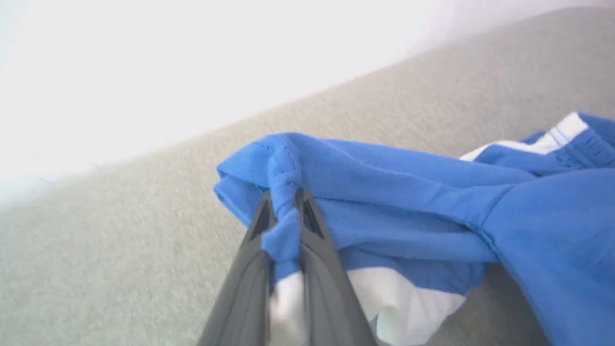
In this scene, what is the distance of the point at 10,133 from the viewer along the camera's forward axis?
30.5cm

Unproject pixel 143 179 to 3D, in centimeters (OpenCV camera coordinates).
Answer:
(-13.6, 0.5, 22.5)

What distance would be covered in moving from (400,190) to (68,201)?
0.257 metres

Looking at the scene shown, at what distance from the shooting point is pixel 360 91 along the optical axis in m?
0.271

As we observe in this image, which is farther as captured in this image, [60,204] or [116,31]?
[116,31]

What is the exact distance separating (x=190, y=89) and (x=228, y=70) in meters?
0.058

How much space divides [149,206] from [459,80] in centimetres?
29.2

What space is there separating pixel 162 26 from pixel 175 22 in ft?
0.050

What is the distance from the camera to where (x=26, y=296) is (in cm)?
17.0

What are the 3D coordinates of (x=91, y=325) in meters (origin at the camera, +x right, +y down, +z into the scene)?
(-0.124, 0.088, 0.155)

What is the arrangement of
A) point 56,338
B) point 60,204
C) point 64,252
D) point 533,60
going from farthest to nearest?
point 533,60 > point 60,204 > point 64,252 > point 56,338

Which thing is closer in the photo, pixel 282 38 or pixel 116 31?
pixel 116 31

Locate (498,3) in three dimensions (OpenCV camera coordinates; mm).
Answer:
(348, -308, 489)

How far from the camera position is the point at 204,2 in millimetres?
298

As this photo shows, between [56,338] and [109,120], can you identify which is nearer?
[56,338]

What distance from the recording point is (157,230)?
0.190 m

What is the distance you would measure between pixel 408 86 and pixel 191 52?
0.856 feet

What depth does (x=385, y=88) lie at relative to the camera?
26.8 cm

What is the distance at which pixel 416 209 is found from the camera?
0.434 feet

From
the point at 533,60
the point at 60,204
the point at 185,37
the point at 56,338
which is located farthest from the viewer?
the point at 185,37

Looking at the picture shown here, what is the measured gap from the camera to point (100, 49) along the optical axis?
28.8 cm

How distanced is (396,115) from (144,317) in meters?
0.228

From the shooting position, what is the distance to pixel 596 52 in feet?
0.912
